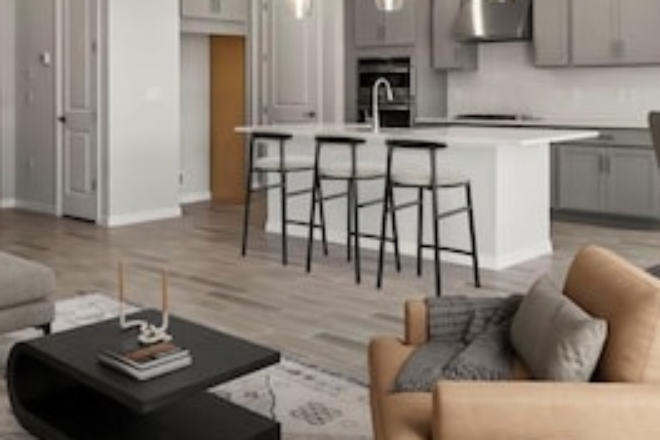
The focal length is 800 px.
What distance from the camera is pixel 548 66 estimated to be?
7.58 metres

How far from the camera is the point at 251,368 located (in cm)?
268

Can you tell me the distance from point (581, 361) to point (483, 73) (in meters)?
6.61

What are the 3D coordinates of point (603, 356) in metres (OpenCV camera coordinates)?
(0.69, 0.33, 2.14)

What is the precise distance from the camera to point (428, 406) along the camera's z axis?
2190 mm

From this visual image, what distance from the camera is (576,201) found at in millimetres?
7434

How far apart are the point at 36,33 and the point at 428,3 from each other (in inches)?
156

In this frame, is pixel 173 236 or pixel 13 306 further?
pixel 173 236

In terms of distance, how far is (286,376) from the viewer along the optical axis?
3511mm

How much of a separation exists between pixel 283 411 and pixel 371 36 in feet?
19.5

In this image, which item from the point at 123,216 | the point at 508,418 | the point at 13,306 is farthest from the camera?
the point at 123,216

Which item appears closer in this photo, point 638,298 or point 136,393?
point 638,298

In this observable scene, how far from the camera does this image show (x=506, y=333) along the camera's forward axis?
252cm

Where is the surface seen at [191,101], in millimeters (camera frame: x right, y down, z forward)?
(-1537, -1325, 8699)

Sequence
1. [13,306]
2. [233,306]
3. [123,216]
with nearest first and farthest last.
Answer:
[13,306]
[233,306]
[123,216]

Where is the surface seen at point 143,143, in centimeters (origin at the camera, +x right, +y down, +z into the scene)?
(-167, -70, 710)

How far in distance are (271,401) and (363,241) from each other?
2.85 meters

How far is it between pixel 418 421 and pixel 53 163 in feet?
20.0

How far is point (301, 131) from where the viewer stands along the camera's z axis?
615 centimetres

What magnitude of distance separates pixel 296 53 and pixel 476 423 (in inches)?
284

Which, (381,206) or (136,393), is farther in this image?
(381,206)

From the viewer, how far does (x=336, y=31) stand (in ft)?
27.9

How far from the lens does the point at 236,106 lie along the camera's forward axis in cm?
883
